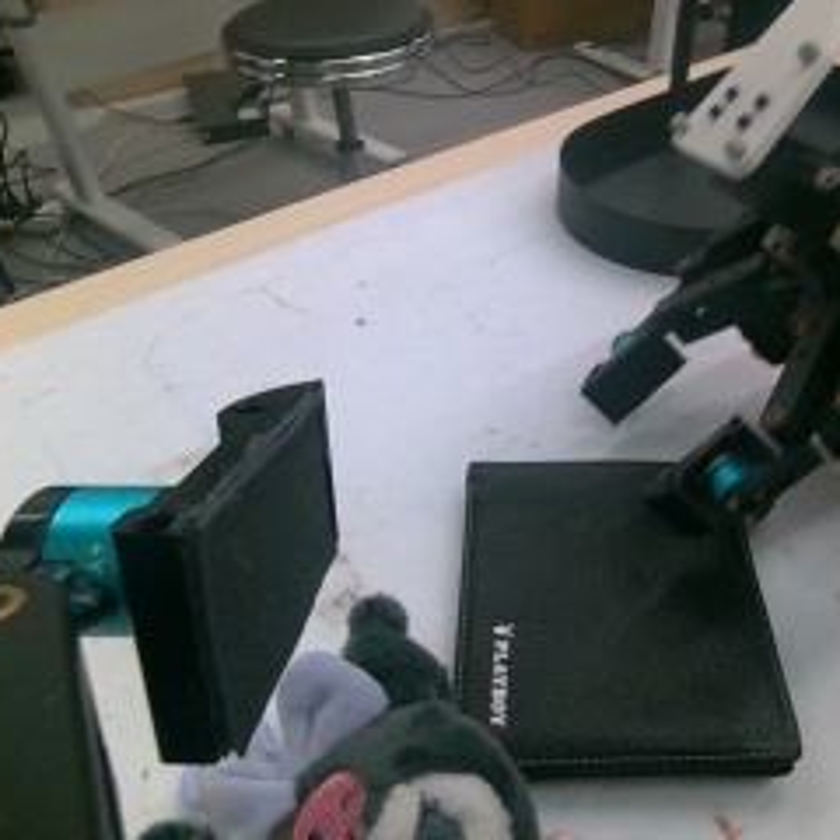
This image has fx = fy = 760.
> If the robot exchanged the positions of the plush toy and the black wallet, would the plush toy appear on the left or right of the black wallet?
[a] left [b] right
b
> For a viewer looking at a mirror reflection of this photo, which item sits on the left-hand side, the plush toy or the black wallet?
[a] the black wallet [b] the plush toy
a
